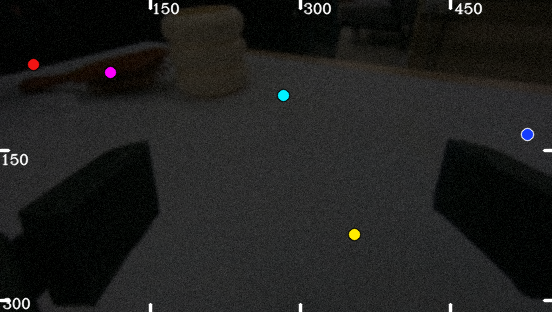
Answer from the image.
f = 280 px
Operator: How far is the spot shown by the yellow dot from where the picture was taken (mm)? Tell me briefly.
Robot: Estimated at 173 mm.
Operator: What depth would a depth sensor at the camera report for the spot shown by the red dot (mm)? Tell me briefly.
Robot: The depth is 1059 mm.
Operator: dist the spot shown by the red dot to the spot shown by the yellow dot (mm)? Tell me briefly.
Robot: It's about 1365 mm.
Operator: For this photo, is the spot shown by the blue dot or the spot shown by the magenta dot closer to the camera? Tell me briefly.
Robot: It looks like the spot shown by the blue dot is nearer.
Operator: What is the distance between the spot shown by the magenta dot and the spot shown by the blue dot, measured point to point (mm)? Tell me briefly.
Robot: approx 467 mm
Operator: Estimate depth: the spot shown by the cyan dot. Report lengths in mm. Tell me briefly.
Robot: Roughly 366 mm.
